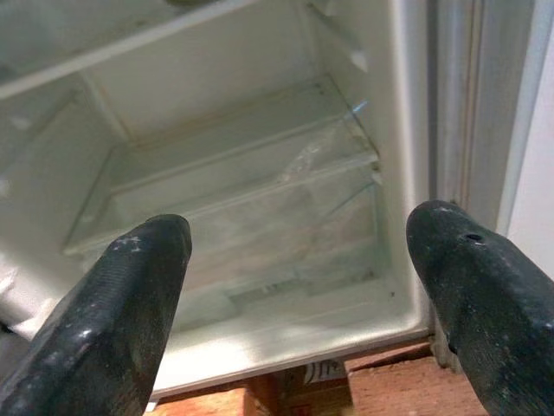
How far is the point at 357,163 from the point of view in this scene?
38.0cm

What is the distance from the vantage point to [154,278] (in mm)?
72

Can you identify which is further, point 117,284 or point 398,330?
point 398,330

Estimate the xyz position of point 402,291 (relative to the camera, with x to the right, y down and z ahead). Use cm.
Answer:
(17.5, 11.7, 49.8)

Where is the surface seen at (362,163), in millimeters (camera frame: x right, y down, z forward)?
(90, -48, 379)

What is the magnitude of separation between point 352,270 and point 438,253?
436 millimetres

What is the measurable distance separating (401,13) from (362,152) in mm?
170

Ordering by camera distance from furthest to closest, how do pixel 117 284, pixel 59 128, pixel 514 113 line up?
pixel 59 128
pixel 514 113
pixel 117 284

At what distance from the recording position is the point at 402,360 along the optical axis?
486 millimetres

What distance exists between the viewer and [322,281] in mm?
519

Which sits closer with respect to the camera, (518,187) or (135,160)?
(518,187)

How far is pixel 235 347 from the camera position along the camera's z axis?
20.53 inches

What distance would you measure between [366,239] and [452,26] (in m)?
0.306

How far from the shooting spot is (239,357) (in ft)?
1.675

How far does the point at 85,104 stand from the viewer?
1.657 feet

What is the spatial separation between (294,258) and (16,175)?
32.8 centimetres

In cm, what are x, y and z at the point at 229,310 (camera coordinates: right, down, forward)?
(-7.5, 15.8, 54.8)

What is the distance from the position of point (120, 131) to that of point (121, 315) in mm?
573

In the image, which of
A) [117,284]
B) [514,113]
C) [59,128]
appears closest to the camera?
[117,284]

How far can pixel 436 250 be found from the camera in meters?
0.084

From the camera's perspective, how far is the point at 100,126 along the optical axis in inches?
20.74

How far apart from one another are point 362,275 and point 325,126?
21.9 cm
